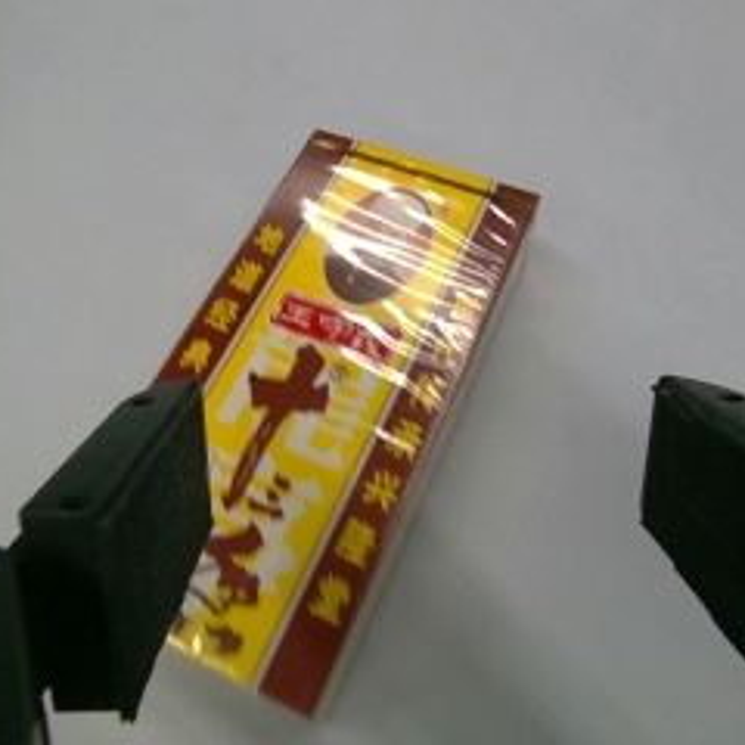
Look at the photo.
Prompt: need width of the box
Response: Roughly 60 mm.

Prompt: What length does the box have?
Response: Roughly 120 mm.

